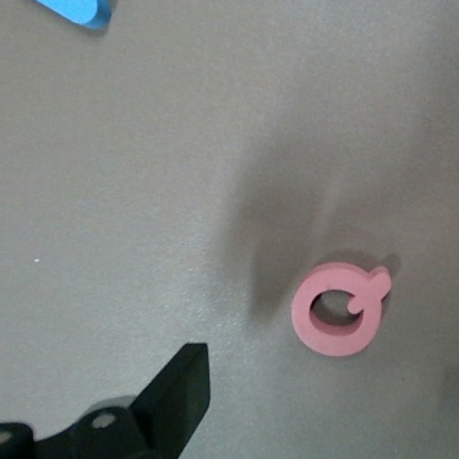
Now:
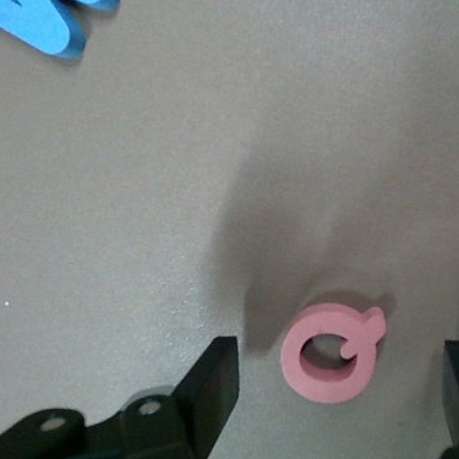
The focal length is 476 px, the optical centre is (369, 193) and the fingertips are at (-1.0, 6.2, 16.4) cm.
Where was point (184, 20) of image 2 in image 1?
out of view
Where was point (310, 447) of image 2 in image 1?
[318, 399]
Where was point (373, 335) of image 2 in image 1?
[379, 292]
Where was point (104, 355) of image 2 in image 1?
[126, 310]
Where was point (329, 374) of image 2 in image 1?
[337, 329]
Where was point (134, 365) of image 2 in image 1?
[154, 319]
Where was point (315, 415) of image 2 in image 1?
[323, 368]
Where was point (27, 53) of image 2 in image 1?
[57, 23]
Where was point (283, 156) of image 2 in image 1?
[295, 121]
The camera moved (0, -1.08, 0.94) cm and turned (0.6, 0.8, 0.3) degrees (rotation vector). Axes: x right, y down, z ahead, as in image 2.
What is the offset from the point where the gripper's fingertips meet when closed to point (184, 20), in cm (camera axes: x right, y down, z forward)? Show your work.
Match in image 1: out of view, so can't triangulate
Depth by eye ≈ 14.8 cm
Right of the camera = (x - centre x) · depth / focal length = (184 - 369) · 14.8 / 476 = -5.8 cm
Down from the camera = (y - centre y) · depth / focal length = (20 - 193) · 14.8 / 476 = -5.4 cm
Offset = (right, down, depth) - fingertips = (-5.8, -5.4, 14.8) - (-1.0, 6.2, 16.4) = (-4.8, -11.6, -1.6) cm
Between the fingers? no
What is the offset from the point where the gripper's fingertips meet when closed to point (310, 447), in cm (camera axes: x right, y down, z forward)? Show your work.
Match in image 1: (318, 399)
Lens distortion: small
With the camera's turn undone = (318, 399) rotated by (-0.6, -0.8, -0.3) degrees = (312, 406)
Disparity in y = 406 - 447 = -41 px
Pixels from centre = 406 - 193 = 213 px
Depth = (focal length · move down - pixels from centre · move ahead) / disparity = (476 · (-1.08) - 213 · 0.94) / (-41) = (-514.08 - 200.22) / (-41) = -714.3 / (-41) = 17.4 cm
Right of the camera = (x - centre x) · depth / focal length = (310 - 369) · 17.4 / 476 = -2.2 cm
Down from the camera = (y - centre y) · depth / focal length = (447 - 193) · 17.4 / 476 = 9.3 cm
Offset = (right, down, depth) - fingertips = (-2.2, 9.3, 17.4) - (-1.0, 6.2, 16.4) = (-1.2, 3.1, 1.0) cm
Between the fingers? no
